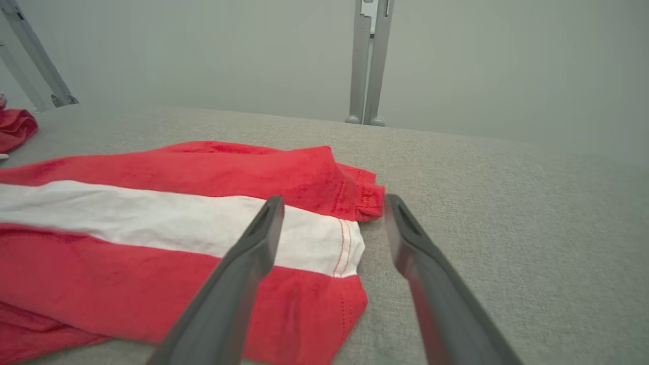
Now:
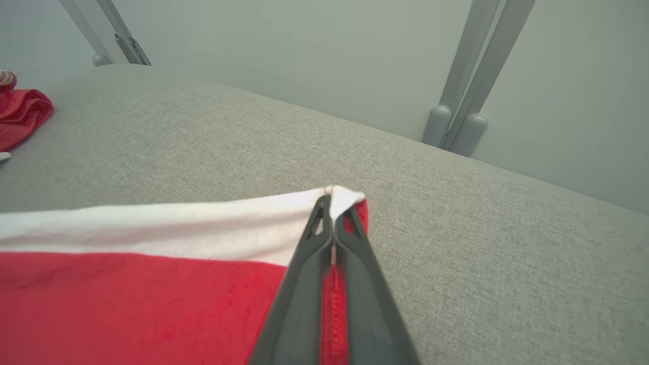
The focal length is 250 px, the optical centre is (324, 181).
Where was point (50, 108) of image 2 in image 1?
[36, 126]
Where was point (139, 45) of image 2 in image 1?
[77, 101]
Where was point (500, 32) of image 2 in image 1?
[373, 60]
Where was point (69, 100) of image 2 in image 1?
[51, 121]
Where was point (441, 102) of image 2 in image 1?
[350, 114]
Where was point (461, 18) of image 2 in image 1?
[348, 54]
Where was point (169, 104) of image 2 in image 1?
[148, 114]
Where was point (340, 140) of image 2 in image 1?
[284, 118]
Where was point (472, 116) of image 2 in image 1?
[373, 120]
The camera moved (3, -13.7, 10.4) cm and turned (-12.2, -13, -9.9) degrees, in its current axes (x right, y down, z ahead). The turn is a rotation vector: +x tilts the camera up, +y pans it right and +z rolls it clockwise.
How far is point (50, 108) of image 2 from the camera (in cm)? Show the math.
In image 1: (36, 126)
Lens distortion: too large to triangulate
Depth ≈ 30.5 cm
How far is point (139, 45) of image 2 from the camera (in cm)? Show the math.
In image 1: (77, 101)
Lens distortion: too large to triangulate
Depth ≈ 81.1 cm
